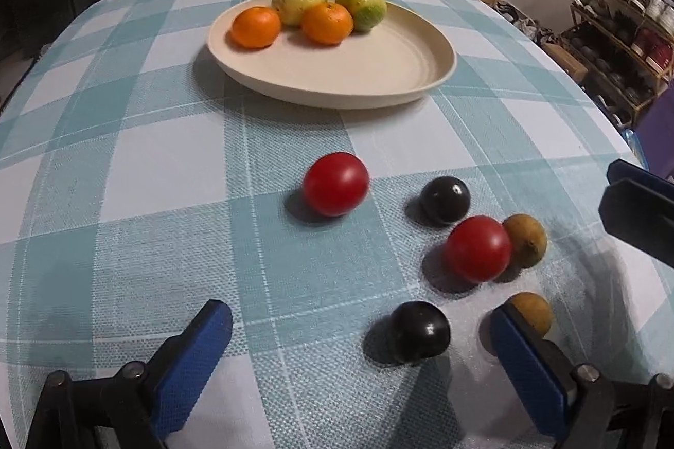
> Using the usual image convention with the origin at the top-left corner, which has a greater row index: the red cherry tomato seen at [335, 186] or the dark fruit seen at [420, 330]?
The dark fruit.
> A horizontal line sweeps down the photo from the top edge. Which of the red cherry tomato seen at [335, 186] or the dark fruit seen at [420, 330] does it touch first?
The red cherry tomato.
